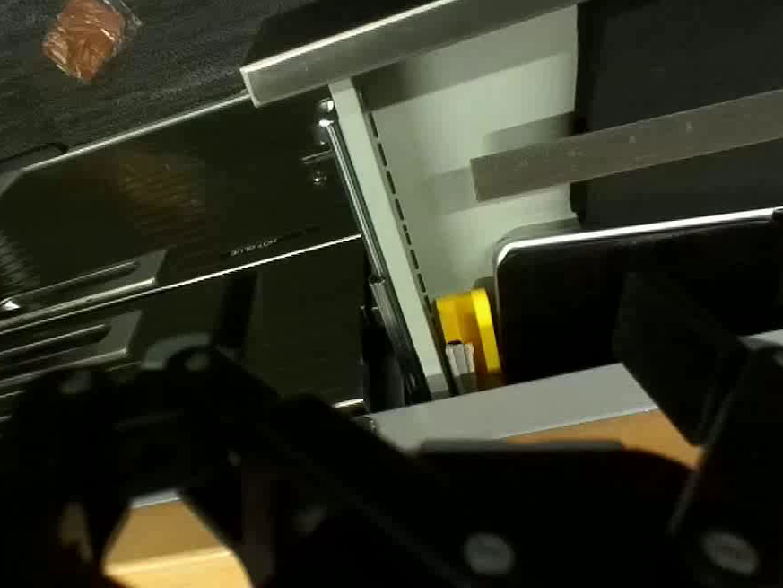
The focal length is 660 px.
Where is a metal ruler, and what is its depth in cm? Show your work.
Location: (687, 136)
Opposite edges: (680, 111), (690, 157)
Apparent size = √((690 - 680)² + (157 - 111)²) = 47 px
Actual size ≈ 2.4 cm
Distance from the camera = focal length × actual size / apparent size = 660 × 2.4 / 47 = 33.7 cm
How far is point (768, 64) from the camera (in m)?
0.30
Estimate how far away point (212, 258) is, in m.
0.57
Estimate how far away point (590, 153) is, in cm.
32.6
